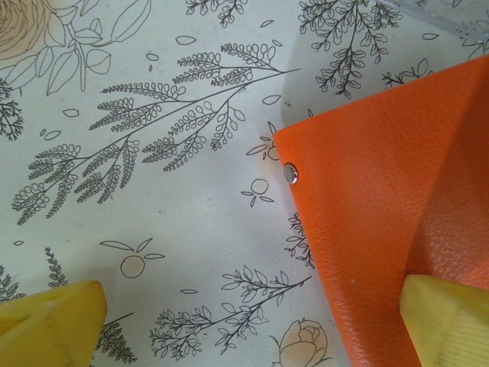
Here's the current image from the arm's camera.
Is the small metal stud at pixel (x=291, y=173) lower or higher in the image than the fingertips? In the image, the small metal stud at pixel (x=291, y=173) appears higher than the fingertips.
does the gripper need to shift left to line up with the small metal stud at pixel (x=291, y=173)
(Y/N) N
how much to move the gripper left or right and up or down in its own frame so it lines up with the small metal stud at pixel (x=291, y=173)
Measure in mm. Go 12 millimeters to the right and 34 millimeters up.
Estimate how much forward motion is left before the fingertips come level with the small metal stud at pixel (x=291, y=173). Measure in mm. I'd say 17 millimeters.
